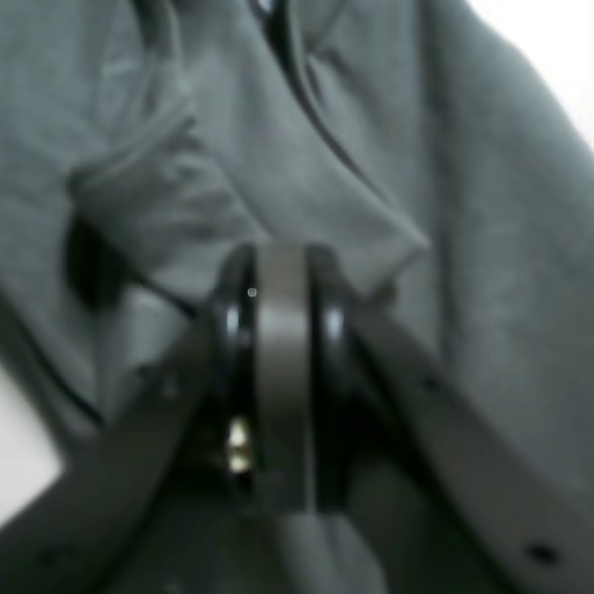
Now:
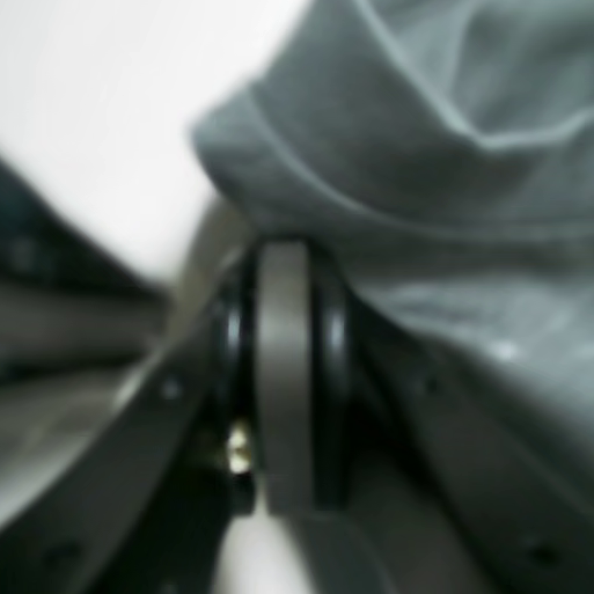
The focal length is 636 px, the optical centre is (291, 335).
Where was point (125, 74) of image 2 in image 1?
out of view
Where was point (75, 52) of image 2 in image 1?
out of view
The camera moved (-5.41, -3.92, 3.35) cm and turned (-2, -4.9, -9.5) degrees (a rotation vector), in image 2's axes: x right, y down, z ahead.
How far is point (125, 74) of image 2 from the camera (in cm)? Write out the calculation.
In image 1: out of view, so can't triangulate
Depth ≈ 16.0 cm
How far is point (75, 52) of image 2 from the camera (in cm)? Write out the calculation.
In image 1: out of view, so can't triangulate
Depth ≈ 16.1 cm
